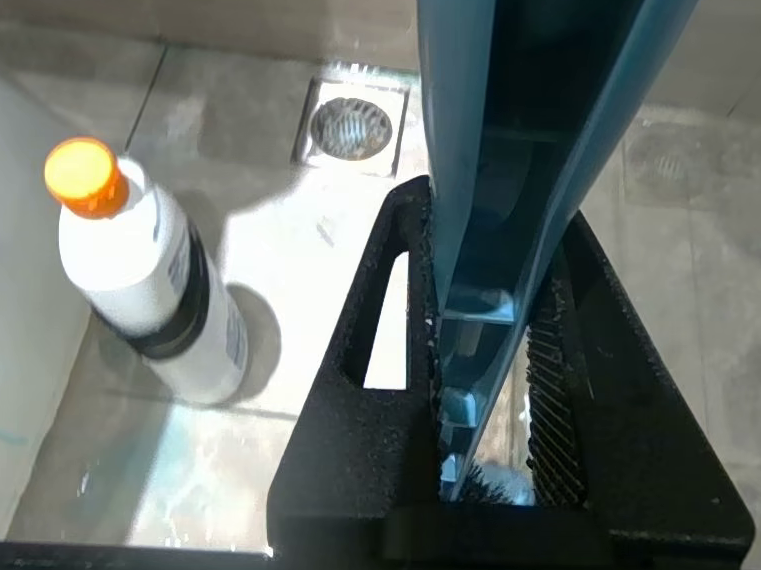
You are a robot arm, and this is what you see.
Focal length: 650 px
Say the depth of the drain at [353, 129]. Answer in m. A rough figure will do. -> The distance between the lens and the drain at [353, 129] is 0.64 meters.
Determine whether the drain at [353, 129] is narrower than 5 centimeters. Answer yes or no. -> no
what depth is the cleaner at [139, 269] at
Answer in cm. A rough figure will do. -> The cleaner at [139, 269] appears at a camera distance of 33 centimeters.
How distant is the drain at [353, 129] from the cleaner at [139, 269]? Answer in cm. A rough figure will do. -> The cleaner at [139, 269] and the drain at [353, 129] are 35 centimeters apart.
